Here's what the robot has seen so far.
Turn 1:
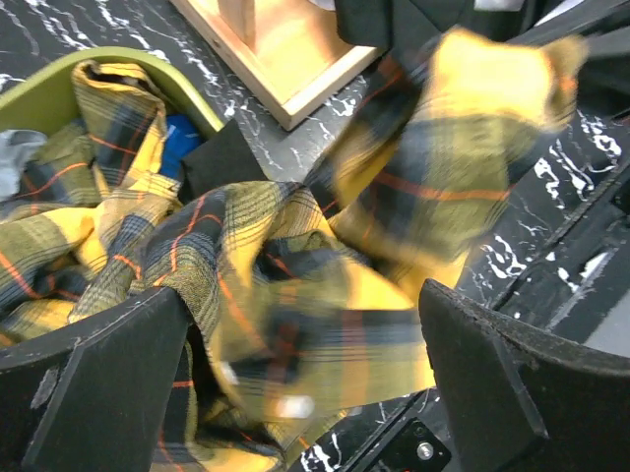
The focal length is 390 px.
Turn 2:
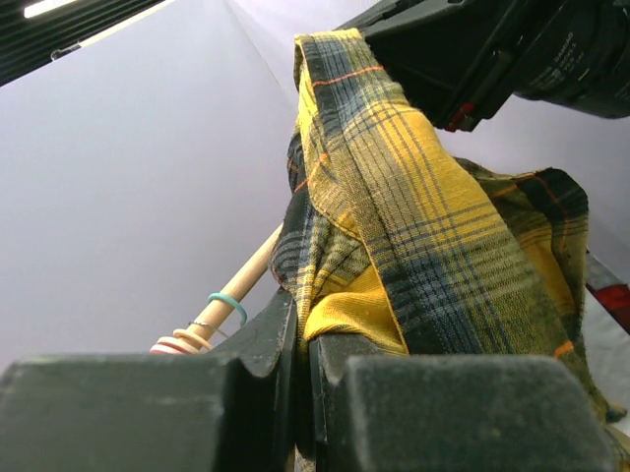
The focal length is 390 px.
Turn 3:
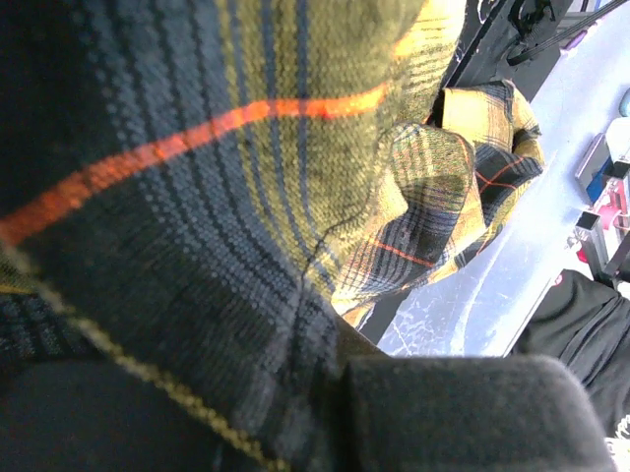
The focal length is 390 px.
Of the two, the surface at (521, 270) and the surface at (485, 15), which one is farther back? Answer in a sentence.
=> It's the surface at (521, 270).
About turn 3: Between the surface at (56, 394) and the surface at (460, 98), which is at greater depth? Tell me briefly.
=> The surface at (460, 98), I'd say.
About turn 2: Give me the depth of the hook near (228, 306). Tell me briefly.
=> Depth: 480 mm.
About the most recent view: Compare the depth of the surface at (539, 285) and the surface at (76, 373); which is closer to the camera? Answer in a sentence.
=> That's the surface at (76, 373).
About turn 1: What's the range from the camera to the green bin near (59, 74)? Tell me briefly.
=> Looks like 297 mm.
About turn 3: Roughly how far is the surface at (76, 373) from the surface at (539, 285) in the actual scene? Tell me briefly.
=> Looks like 806 mm.
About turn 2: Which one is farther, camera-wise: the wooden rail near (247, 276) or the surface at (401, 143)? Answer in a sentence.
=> The wooden rail near (247, 276) is farther.
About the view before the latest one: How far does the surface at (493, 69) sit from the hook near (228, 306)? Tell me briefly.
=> 385 mm or so.
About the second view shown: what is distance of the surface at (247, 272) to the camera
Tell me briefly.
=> 501 mm from the camera.
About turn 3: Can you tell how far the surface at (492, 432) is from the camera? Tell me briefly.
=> Close to 30 mm.
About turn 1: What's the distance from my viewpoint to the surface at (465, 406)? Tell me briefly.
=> Close to 104 mm.
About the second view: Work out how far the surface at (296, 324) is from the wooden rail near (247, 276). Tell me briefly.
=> ~407 mm
